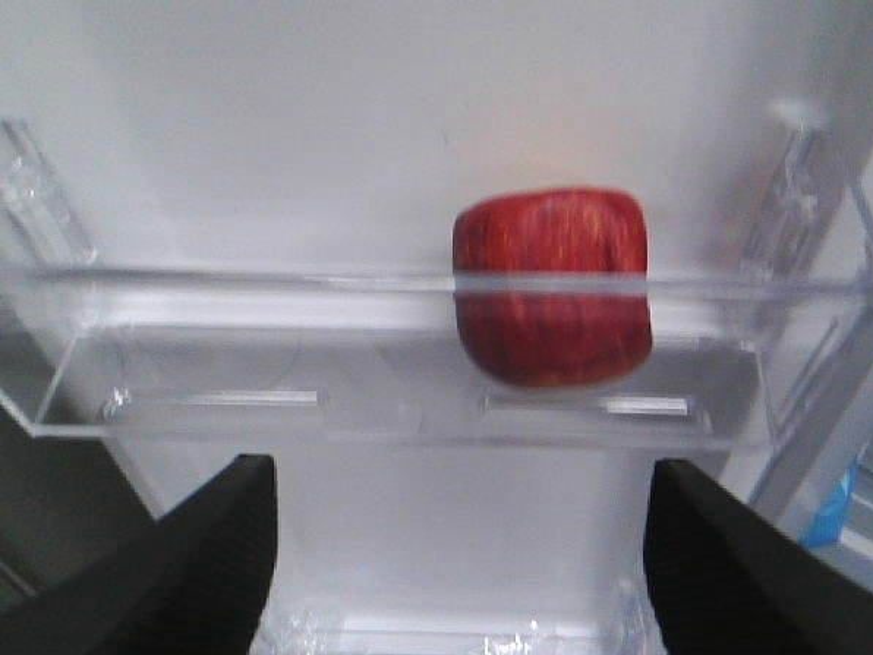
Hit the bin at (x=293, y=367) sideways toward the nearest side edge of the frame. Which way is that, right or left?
left

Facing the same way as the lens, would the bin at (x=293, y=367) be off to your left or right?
left

